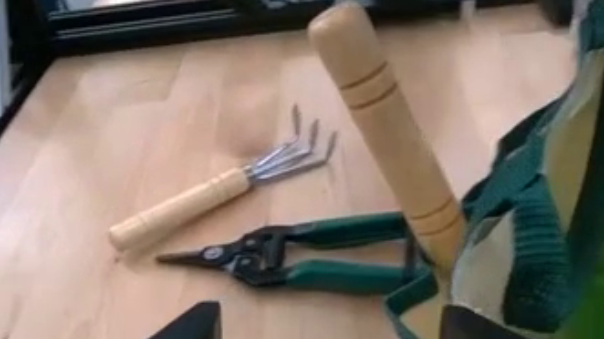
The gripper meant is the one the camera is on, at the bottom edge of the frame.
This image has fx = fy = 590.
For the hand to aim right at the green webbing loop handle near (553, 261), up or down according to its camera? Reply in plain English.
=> Up, in the camera frame.
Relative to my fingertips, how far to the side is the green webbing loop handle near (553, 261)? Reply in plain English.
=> Estimate: 4.2 cm to the right.
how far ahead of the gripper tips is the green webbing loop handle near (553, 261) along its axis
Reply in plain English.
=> Roughly 0.8 cm.
